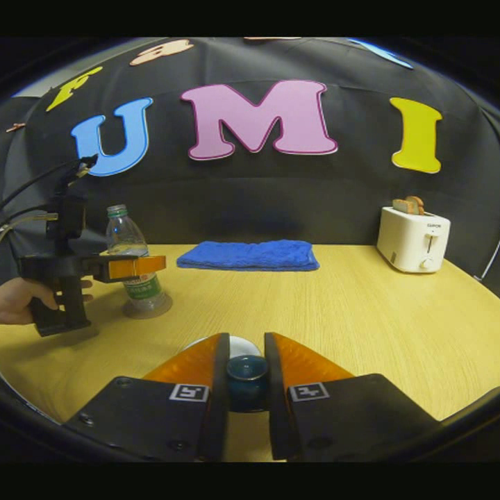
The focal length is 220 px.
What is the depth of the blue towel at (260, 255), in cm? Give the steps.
Physical span ≈ 36.2 cm
Edge pixels: (181, 255), (313, 255)
Span in pixels = 313 - 181 = 132 px
Depth = focal length · physical span / span in pixels = 220 · 36.2 / 132 = 60.3 cm
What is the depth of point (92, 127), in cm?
50.7
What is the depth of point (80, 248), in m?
0.643
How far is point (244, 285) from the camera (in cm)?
47.0
